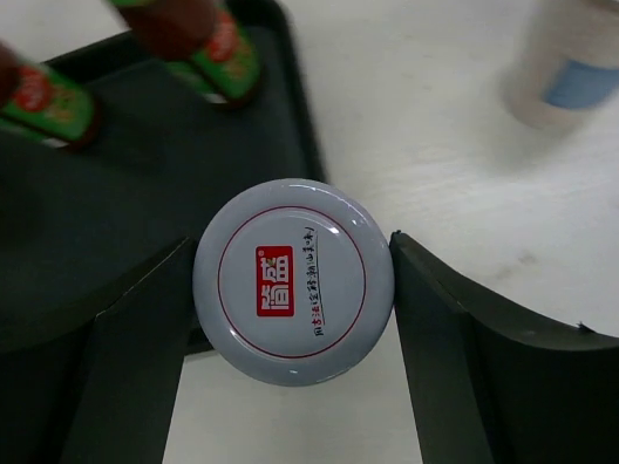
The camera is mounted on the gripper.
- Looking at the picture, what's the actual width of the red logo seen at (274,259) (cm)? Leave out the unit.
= 1.1
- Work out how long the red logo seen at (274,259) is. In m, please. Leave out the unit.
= 0.020
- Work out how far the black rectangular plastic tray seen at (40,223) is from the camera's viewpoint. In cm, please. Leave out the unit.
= 35.9
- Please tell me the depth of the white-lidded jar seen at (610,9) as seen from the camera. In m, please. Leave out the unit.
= 0.165
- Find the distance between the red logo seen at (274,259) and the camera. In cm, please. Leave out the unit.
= 13.6
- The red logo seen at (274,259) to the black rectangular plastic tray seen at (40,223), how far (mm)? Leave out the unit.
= 300
